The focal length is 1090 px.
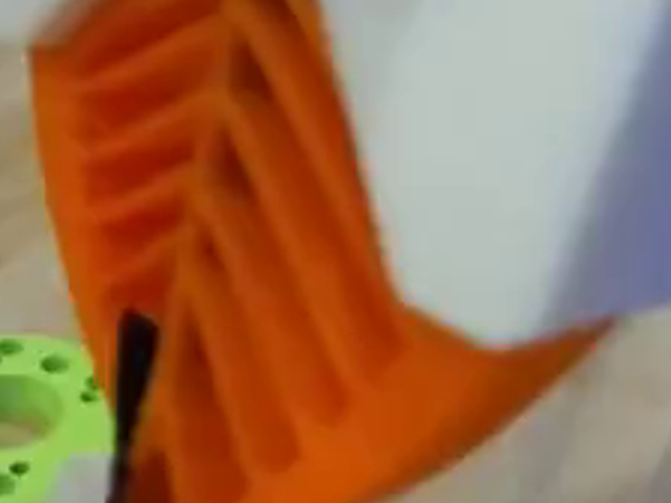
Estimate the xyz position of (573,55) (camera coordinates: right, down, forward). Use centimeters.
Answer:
(1.8, -1.5, 8.5)

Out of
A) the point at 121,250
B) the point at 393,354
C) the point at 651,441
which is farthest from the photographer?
the point at 651,441

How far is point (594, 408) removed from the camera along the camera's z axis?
434 mm

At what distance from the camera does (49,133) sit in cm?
15.0

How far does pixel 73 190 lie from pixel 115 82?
0.016 meters

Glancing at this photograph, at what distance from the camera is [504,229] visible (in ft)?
0.295

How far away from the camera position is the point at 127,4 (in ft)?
0.450

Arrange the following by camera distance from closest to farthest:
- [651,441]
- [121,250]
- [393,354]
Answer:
[393,354]
[121,250]
[651,441]

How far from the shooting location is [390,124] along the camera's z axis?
96 mm

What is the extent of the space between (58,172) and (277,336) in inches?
1.94

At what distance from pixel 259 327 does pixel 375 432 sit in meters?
0.019

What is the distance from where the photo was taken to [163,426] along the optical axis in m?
0.128

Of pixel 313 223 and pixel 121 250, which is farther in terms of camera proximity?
pixel 121 250

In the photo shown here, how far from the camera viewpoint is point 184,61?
0.439ft

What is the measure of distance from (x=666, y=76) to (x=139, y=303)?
0.275 feet

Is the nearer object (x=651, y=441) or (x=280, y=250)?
(x=280, y=250)

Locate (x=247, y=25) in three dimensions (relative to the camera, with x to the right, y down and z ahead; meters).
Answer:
(-0.009, -0.023, 0.114)

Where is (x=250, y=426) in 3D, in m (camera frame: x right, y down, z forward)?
(-0.009, 0.019, 0.120)

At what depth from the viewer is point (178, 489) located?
128 mm

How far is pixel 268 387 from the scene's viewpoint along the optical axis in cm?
12.0

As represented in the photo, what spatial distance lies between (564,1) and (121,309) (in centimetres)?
8.4

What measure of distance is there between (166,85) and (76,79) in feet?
0.048
